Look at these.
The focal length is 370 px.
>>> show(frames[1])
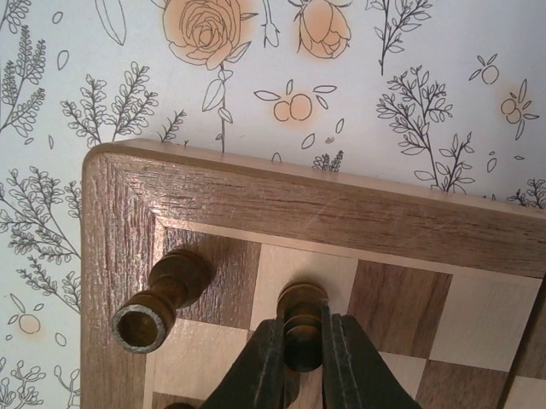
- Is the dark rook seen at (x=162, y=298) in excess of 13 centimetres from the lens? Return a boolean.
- False
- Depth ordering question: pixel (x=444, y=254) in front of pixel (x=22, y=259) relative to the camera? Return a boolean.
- True
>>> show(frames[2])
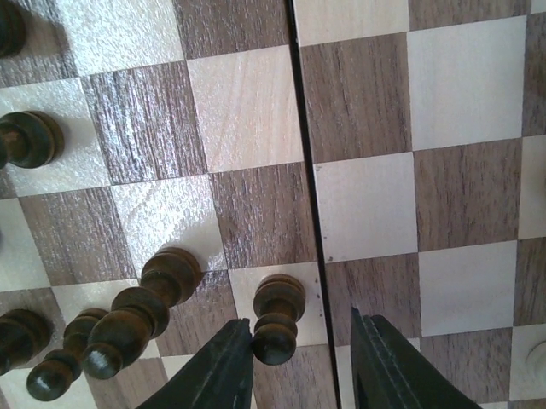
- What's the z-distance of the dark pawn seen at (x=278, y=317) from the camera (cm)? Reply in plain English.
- Somewhere near 9.6 centimetres.
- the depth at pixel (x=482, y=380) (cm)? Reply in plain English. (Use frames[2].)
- I'd estimate 11.9 centimetres.
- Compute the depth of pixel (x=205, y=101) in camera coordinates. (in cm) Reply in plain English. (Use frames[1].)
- Somewhere near 12.9 centimetres.
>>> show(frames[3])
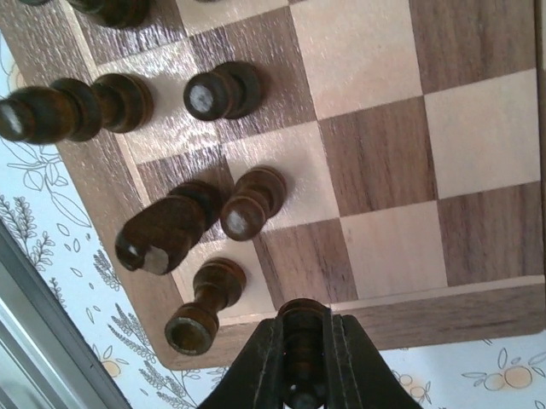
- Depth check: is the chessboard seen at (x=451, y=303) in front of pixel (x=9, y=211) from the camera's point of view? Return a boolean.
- True
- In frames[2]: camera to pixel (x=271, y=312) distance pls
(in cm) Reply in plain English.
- Its depth is about 10.0 centimetres.
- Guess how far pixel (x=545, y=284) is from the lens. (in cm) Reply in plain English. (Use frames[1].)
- Close to 10.7 centimetres.
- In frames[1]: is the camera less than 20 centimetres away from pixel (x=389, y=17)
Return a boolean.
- True
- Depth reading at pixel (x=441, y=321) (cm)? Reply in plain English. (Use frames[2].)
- Pixel (x=441, y=321) sits about 11.3 centimetres away.
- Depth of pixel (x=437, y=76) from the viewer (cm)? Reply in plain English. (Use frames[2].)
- I'd estimate 9.2 centimetres.
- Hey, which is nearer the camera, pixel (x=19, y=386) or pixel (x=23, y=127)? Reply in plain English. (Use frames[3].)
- Pixel (x=23, y=127) is closest.
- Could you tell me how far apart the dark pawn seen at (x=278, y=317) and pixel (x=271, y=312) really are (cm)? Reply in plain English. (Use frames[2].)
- Straight line: 0.4 centimetres.
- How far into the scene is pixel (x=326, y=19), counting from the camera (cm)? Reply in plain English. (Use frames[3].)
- I'd estimate 9.5 centimetres.
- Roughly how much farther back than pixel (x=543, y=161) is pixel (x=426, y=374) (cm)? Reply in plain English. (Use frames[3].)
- About 6.3 centimetres.
